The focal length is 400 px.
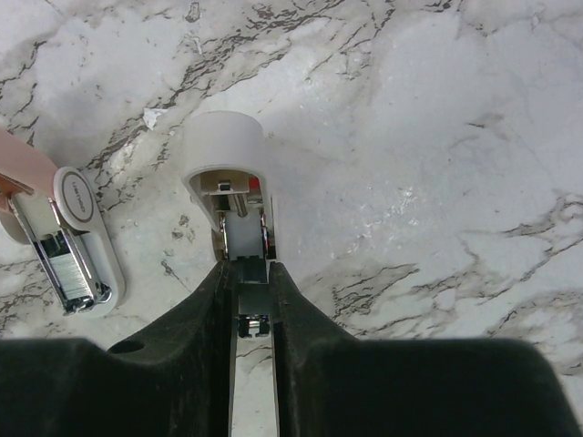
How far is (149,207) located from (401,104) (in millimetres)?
113

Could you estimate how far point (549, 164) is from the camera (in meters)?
0.171

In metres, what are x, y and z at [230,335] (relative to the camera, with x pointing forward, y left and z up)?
(0.114, 0.018, -0.034)

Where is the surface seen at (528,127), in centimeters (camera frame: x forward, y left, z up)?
(16.7, -9.7, 3.7)

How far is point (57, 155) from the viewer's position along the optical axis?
16.0 cm

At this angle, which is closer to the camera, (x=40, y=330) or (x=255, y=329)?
(x=255, y=329)

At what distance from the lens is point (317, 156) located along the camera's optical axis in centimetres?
16.6

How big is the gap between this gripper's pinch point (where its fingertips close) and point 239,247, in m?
0.010

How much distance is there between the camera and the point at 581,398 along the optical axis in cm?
19.8

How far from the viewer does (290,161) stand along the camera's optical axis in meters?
0.166

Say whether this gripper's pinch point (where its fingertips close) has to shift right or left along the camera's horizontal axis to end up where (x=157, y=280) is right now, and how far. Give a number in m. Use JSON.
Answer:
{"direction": "left", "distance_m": 0.046}

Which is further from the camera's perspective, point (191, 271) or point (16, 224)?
point (191, 271)

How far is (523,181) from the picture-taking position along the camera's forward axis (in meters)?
0.172

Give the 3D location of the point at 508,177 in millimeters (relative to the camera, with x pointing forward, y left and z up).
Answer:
(172, -91, 17)

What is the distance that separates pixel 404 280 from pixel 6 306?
18.3 centimetres

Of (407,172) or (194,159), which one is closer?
(194,159)

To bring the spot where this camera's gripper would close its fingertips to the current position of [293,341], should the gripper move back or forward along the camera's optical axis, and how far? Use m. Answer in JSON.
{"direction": "back", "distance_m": 0.074}

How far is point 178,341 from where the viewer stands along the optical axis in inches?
2.95

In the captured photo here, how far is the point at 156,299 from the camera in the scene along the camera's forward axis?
17.7 centimetres

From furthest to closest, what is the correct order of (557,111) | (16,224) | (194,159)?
(557,111) > (16,224) > (194,159)

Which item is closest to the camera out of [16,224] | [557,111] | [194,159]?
[194,159]

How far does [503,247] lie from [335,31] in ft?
0.383

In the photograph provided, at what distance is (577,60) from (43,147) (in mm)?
220

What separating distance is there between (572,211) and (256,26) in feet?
0.506

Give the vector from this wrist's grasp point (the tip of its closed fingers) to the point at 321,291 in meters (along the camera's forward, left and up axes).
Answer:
(0.031, -0.027, -0.013)

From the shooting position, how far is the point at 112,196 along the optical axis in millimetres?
165
